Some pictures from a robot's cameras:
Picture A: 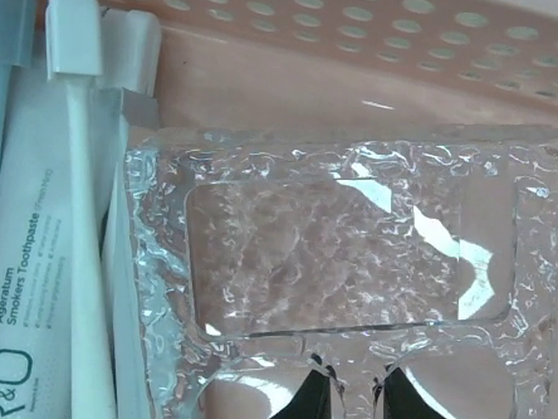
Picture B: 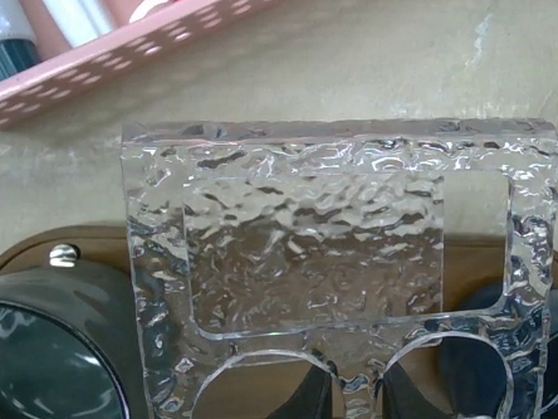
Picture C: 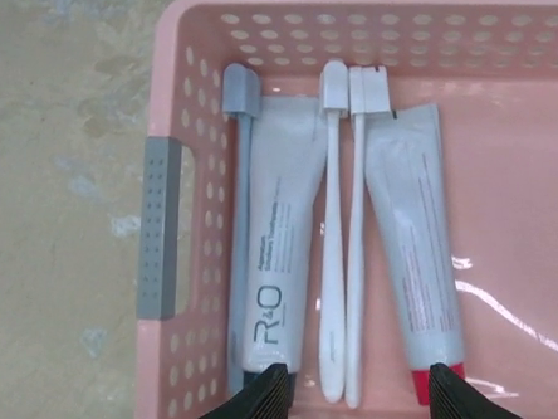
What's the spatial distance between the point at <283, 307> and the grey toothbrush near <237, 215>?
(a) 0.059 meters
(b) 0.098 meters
a
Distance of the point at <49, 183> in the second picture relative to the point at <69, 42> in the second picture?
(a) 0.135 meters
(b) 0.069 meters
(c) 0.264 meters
b
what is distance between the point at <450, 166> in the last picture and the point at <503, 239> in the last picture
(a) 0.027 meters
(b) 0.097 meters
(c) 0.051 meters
c
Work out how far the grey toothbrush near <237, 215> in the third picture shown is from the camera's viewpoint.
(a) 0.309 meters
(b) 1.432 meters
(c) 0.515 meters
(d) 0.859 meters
a
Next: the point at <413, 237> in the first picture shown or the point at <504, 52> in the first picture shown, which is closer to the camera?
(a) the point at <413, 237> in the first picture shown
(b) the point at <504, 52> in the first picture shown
a
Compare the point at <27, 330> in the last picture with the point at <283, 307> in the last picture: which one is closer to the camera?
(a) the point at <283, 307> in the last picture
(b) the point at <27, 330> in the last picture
a
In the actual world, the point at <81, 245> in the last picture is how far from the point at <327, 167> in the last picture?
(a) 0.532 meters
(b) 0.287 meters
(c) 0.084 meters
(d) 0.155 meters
d
